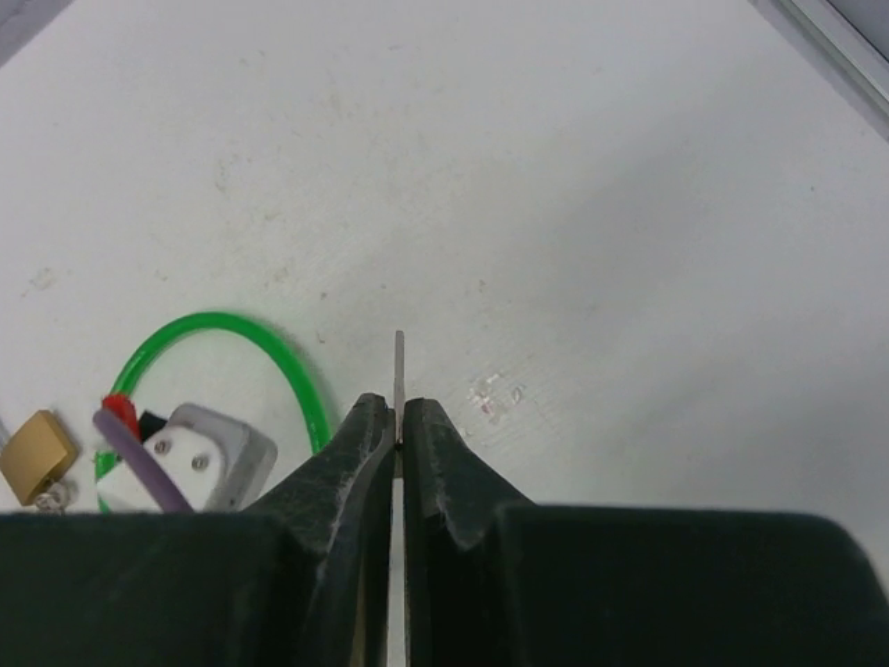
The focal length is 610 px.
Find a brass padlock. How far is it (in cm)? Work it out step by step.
Location: (39, 452)
Edge pixels: (7, 480), (64, 431)
Apparent size = sqrt((64 - 7)**2 + (480 - 431)**2) = 75 px
Physical size ~ 5.7 cm
Depth = focal length * physical size / apparent size = 610 * 5.7 / 75 = 46.4 cm
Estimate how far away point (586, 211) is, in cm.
35.9
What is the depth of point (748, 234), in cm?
33.0
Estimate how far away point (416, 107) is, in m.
0.402
